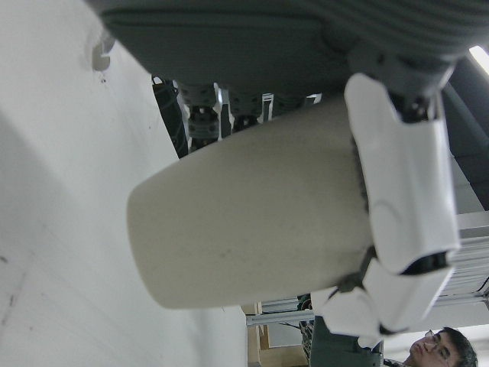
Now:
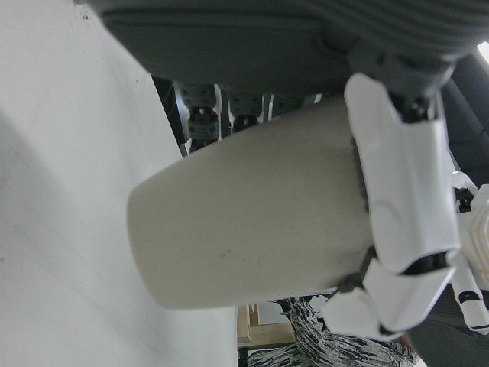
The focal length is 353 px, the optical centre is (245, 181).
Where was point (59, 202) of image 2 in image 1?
[82, 263]
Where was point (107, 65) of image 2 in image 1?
[122, 120]
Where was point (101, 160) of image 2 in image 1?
[118, 214]
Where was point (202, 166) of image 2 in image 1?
moved
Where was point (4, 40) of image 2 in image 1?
[33, 122]
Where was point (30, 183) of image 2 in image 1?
[57, 251]
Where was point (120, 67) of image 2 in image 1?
[134, 119]
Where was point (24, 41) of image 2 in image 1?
[50, 118]
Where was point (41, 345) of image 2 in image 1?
out of view
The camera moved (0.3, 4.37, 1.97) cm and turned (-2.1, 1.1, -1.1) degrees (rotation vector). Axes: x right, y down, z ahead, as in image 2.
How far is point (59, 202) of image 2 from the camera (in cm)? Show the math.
Match in image 1: (82, 263)
Lens distortion: small
With the camera's turn undone = (82, 263) rotated by (2.1, -1.1, 1.1) degrees = (74, 247)
Parallax in y = 247 − 202 = 45 px
Pixels from centre = 247 − 181 = 66 px
Depth = (focal length × move down − pixels from centre × move ahead) / parallax = (353 × 4.37 − 66 × 1.97) / 45 = (1542.61 − 130.02) / 45 = 1412.59 / 45 = 31.4 cm
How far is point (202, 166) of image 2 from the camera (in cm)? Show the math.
Match in image 1: it moved, so can't triangulate
Depth ≈ 11.4 cm
